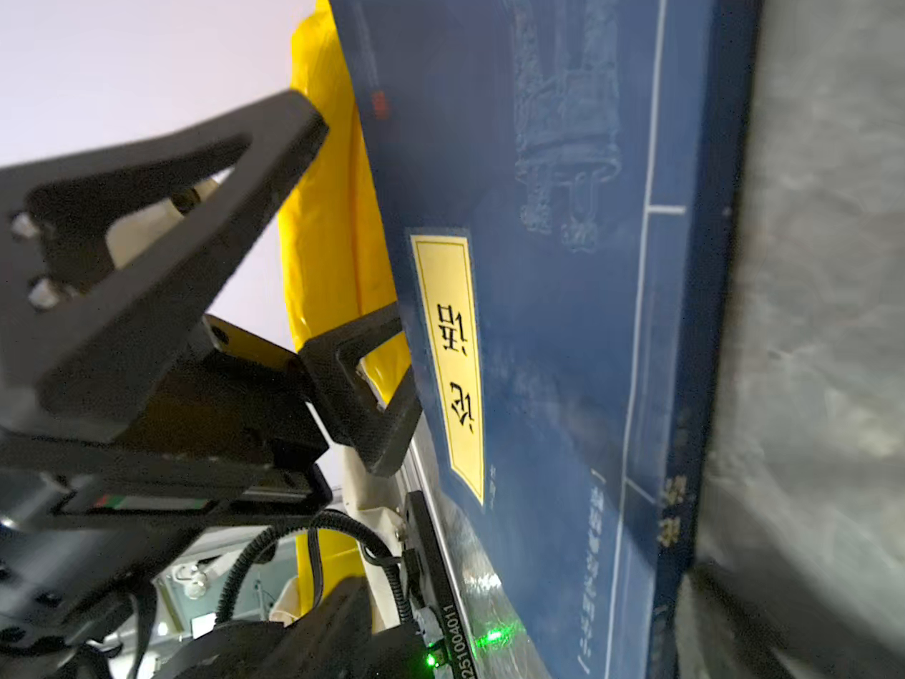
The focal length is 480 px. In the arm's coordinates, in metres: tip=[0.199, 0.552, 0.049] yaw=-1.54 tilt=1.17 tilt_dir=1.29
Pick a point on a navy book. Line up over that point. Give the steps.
Navy book: at (550, 41)
Going straight down, the gripper lands at: (631, 563)
Gap right in the image ≈ -0.007 m
Gap up in the image ≈ 0.099 m
Image right, in the arm's axes = (cos(yaw), sin(yaw)) = (cos(-1.54), sin(-1.54)) = (0.031, -1.000)
Image up, in the arm's axes = (-sin(yaw), cos(yaw)) = (1.000, 0.031)
Move = gap right × image right + gap up × image up = -0.007 × (0.031, -1.000) + 0.099 × (1.000, 0.031) = (0.099, 0.010) m
Goal = tip + move = (0.199, 0.552) + (0.099, 0.010) = (0.298, 0.562) m
Length of the move = √(0.099² + 0.010²) = 0.100 m
Lined up already (within 0.02 m)? 0.100 ≥ 0.02, so no
